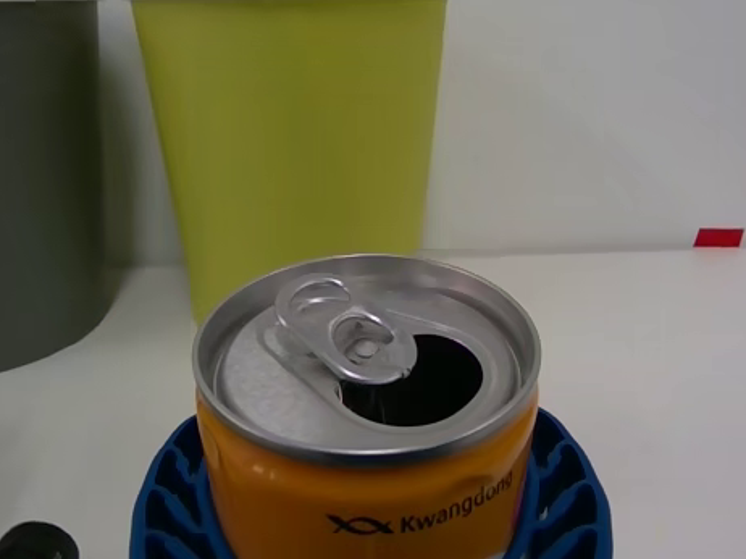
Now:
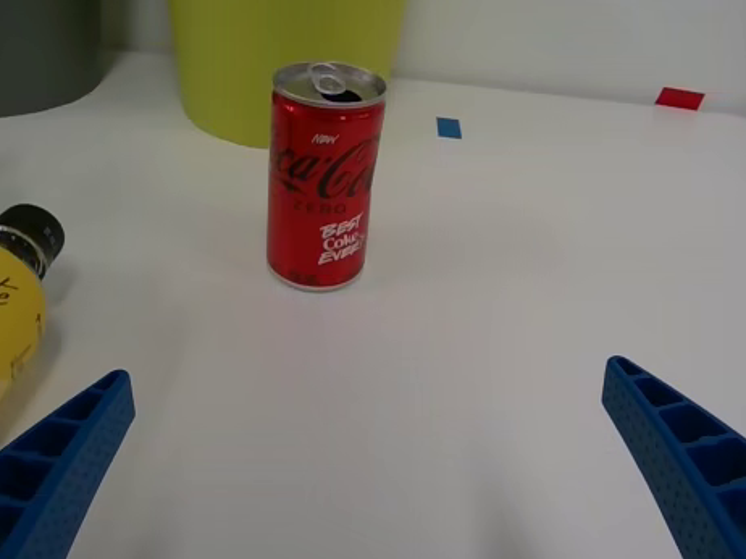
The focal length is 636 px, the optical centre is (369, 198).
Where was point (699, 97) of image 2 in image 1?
[739, 233]
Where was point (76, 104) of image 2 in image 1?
[84, 343]
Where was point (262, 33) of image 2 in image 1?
[282, 250]
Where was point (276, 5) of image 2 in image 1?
[295, 220]
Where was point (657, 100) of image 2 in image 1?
[696, 243]
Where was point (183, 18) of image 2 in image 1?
[195, 242]
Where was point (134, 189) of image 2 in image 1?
[156, 449]
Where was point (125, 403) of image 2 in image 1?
on the gripper
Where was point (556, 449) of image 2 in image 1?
out of view
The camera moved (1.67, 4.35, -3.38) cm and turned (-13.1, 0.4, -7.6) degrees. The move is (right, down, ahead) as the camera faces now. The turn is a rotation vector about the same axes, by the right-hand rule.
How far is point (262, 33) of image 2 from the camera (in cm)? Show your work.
In image 1: (282, 250)
Lens distortion: small
With the camera's turn undone = (282, 250) rotated by (13.1, -0.4, 7.6) degrees = (280, 92)
Shift in y = 92 - 33 = 59 px
Pixels from centre = 92 - 198 = -106 px
Depth = (focal length * move down - pixels from centre * move ahead) / shift = (636 * 4.35 - (-106) * (-3.38)) / 59 = (2766.6 - 358.28) / 59 = 2408.32 / 59 = 40.8 cm
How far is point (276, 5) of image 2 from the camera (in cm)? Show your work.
In image 1: (295, 220)
Lens distortion: small
With the camera's turn undone = (295, 220) rotated by (13.1, -0.4, 7.6) degrees = (296, 63)
Shift in y = 63 - 5 = 58 px
Pixels from centre = 63 - 198 = -135 px
Depth = (focal length * move down - pixels from centre * move ahead) / shift = (636 * 4.35 - (-135) * (-3.38)) / 58 = (2766.6 - 456.3) / 58 = 2310.3 / 58 = 39.8 cm
